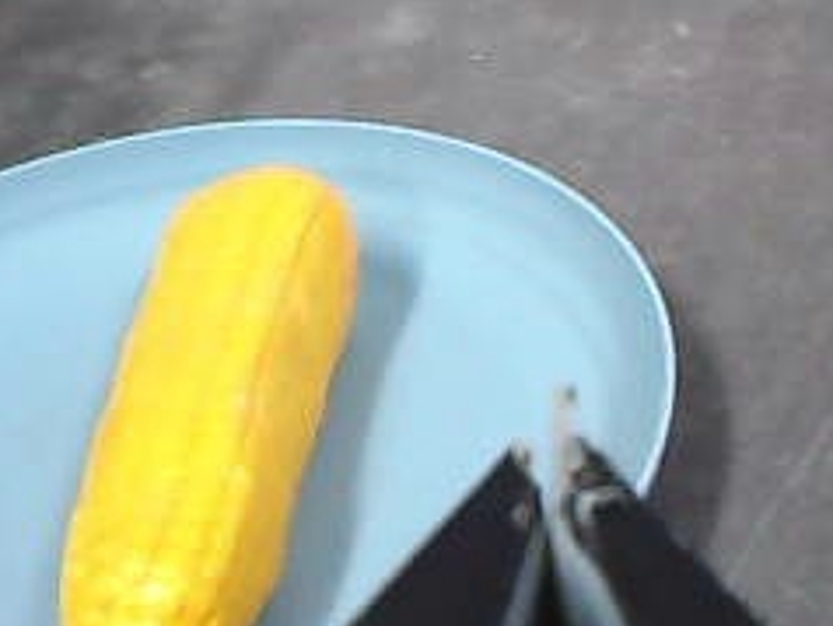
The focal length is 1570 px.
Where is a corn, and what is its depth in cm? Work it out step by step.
Position in the image: (201, 445)
Edges: (103, 410), (302, 466)
Apparent size = √((302 - 103)² + (466 - 410)²) = 207 px
Physical size ≈ 3.7 cm
Distance from the camera = focal length · physical size / apparent size = 1570 · 3.7 / 207 = 28.1 cm
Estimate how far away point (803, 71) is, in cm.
44.1
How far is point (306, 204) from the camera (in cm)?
33.2
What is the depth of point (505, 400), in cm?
32.4
